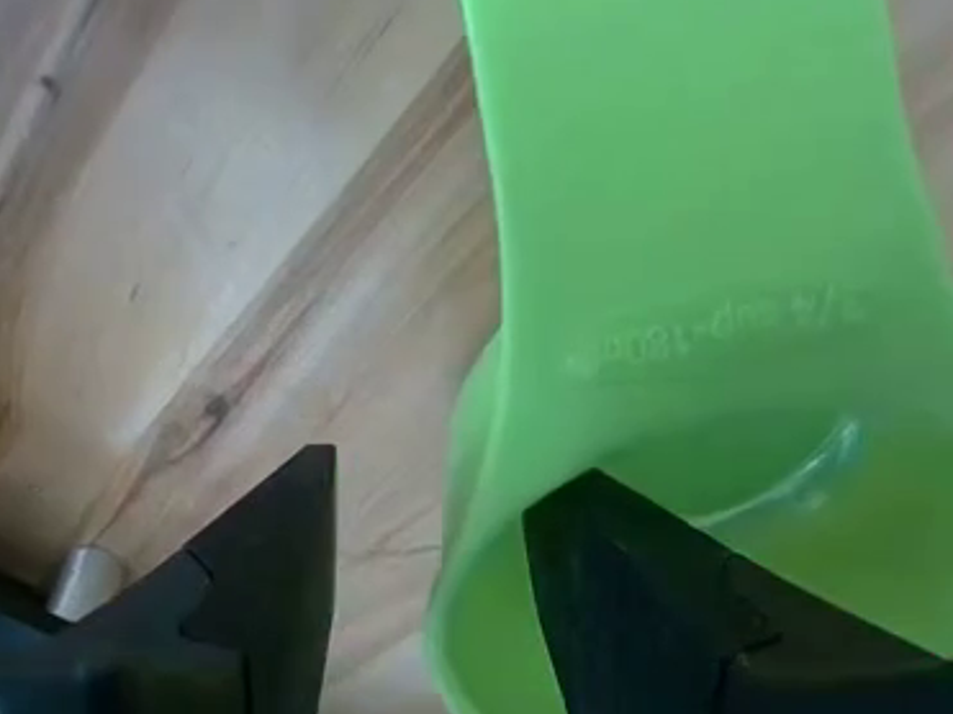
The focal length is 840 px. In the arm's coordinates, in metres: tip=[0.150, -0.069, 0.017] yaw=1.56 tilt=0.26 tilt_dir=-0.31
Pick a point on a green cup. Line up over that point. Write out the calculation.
Green cup: pixel (877, 496)
Where the gripper would land: (443, 340)
Offset right in the image ≈ 0.059 m
Offset up in the image ≈ -0.003 m
Image right, in the arm's axes = (cos(yaw), sin(yaw)) = (cos(1.56), sin(1.56)) = (0.011, 1.000)
Image up, in the arm's axes = (-sin(yaw), cos(yaw)) = (-1.000, 0.011)
Move = offset right · image right + offset up · image up = 0.059 · (0.011, 1.000) + (-0.003) · (-1.000, 0.011) = (0.004, 0.059) m
New position = tip + move = (0.150, -0.069) + (0.004, 0.059) = (0.154, -0.010) m
Length of the move = √(0.004² + 0.059²) = 0.059 m
Lined up to begin with (within 0.02 m)? 0.059 ≥ 0.02, so no
